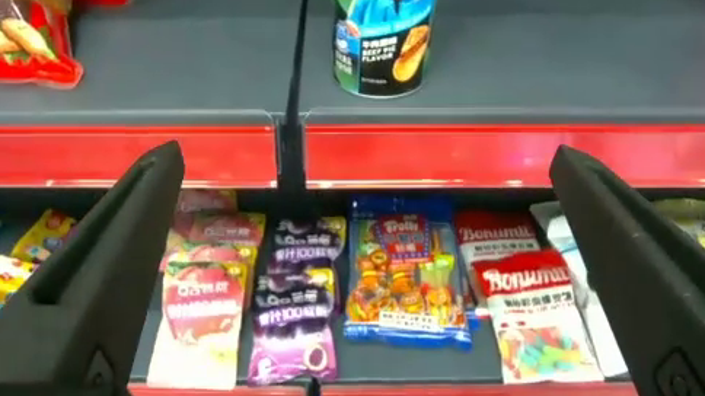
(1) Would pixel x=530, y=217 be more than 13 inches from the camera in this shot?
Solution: yes
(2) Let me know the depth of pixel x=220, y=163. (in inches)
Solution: Maybe 11.7 inches.
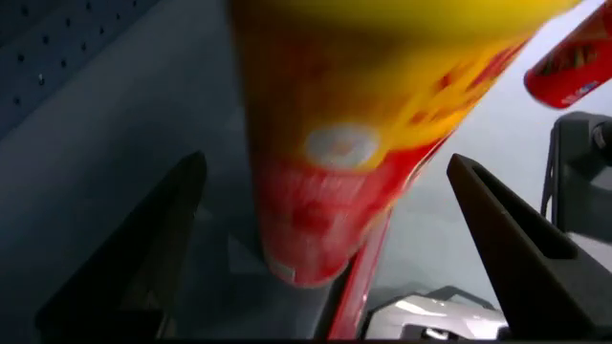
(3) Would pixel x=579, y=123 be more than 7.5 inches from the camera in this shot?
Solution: yes
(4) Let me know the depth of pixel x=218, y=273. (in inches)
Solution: Maybe 8.6 inches.
